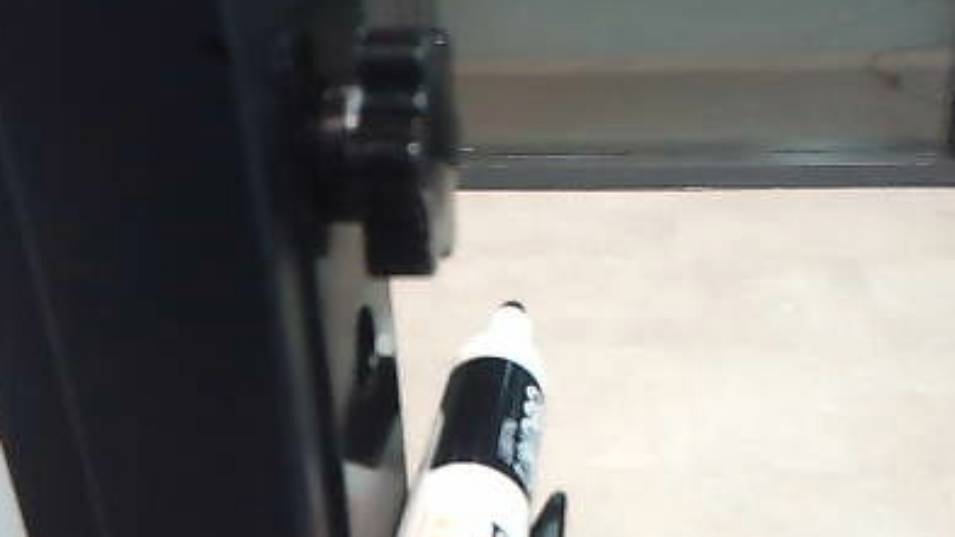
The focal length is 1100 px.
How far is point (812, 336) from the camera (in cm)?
174.1
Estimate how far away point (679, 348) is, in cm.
173.1
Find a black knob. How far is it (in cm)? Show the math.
Location: (390, 120)
Endpoints: (388, 27), (388, 273)
Span in pixels = 273 - 27 = 246 px
True span ≈ 2.1 cm
Depth = focal length * true span / span in pixels = 1100 * 2.1 / 246 = 9.4 cm
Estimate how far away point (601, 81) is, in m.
2.159
